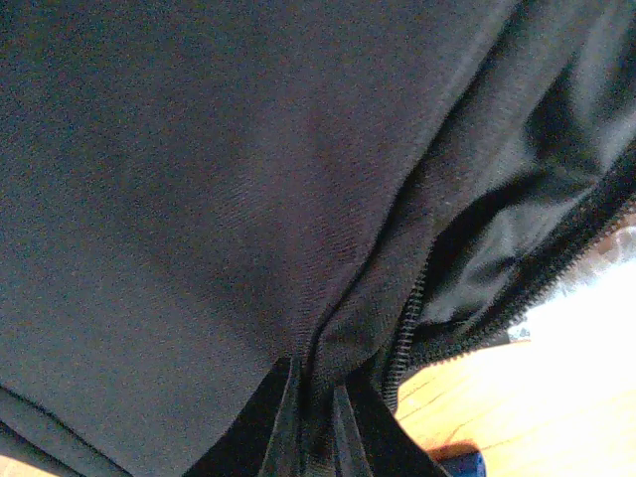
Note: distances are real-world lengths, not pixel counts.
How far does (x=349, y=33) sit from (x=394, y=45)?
12 mm

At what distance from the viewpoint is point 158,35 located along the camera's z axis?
0.109 m

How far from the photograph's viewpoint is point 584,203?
9.3 centimetres

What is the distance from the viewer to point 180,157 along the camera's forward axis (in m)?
0.118

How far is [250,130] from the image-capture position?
110mm

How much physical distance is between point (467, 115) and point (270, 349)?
0.086m

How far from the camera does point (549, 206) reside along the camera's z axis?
0.094 meters

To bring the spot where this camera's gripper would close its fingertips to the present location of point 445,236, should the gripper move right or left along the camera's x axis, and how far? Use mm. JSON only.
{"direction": "right", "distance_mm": 33}

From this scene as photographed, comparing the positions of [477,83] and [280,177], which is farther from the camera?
[280,177]

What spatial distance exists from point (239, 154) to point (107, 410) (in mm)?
121

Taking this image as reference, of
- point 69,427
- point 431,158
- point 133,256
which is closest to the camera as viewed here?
point 431,158

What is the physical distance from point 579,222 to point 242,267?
91 mm

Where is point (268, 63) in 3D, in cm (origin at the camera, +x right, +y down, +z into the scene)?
(-1.2, -4.8, 10.4)

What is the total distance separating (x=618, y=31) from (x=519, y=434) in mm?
123

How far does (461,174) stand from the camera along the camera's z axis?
92 mm

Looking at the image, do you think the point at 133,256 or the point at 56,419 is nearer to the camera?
the point at 133,256

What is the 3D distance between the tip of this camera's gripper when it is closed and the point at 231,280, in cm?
4.4

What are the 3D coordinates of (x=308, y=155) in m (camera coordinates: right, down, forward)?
(-0.002, -0.023, 0.107)

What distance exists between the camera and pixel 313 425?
0.081 m

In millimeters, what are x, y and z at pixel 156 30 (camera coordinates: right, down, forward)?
(-45, -59, 109)

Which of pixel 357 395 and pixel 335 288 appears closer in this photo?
pixel 357 395

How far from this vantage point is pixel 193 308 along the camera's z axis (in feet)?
0.424

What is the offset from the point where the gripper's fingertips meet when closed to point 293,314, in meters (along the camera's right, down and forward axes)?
(-0.007, -0.013, 0.018)

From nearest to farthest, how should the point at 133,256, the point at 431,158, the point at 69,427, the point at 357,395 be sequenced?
the point at 357,395 < the point at 431,158 < the point at 133,256 < the point at 69,427

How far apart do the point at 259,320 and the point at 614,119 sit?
0.349ft

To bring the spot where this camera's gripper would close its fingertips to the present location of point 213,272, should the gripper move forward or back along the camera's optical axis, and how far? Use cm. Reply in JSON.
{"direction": "forward", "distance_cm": 2.9}

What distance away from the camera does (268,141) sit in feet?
0.360
